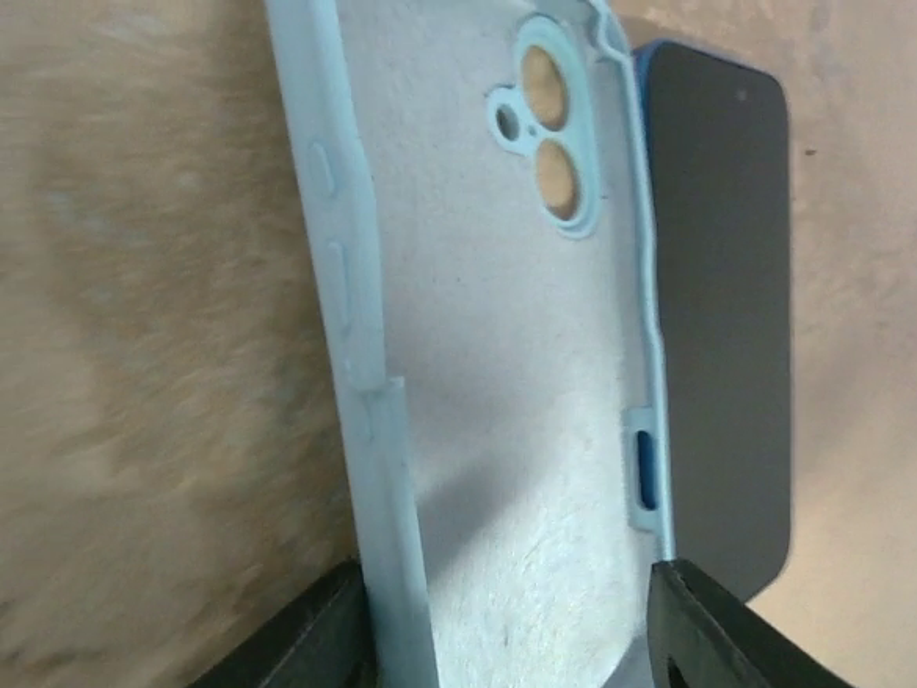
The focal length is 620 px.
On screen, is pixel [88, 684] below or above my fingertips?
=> In the photo, pixel [88, 684] is below the fingertips.
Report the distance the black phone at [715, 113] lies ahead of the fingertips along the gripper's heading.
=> In the gripper's forward direction, the gap from the tips to the black phone measures 3.5 in.
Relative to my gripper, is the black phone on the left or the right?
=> With the gripper as reference, the black phone sits to the right.
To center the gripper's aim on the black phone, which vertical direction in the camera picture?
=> In image space, the end effector points at the black phone after moving up.
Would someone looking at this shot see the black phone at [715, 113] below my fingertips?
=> No.
